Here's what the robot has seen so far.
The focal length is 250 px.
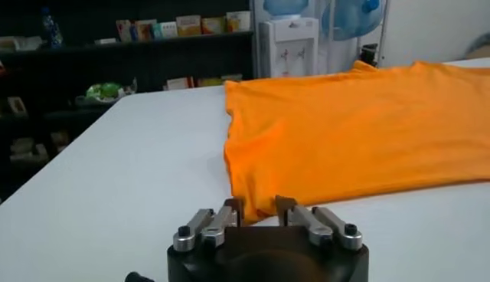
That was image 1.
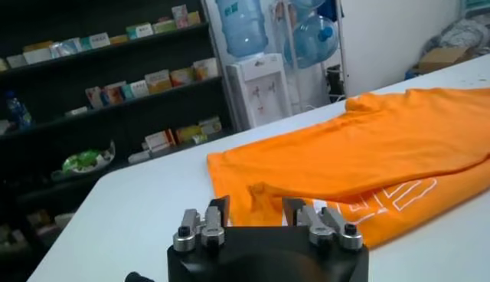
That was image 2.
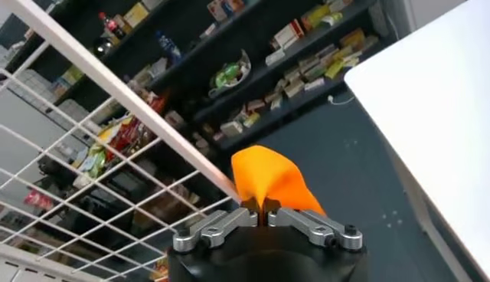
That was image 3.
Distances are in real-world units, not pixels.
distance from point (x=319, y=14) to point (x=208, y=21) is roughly 727 mm
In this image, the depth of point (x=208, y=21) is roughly 1692 mm.
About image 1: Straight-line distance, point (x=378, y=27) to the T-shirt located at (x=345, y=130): 1910 mm.
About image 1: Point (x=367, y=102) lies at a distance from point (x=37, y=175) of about 504 mm.
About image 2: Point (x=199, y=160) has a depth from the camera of 520 mm.
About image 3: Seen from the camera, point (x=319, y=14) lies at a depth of 1607 mm.
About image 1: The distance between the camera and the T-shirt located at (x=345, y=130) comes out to 352 mm.
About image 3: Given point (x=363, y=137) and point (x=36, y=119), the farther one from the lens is point (x=36, y=119).
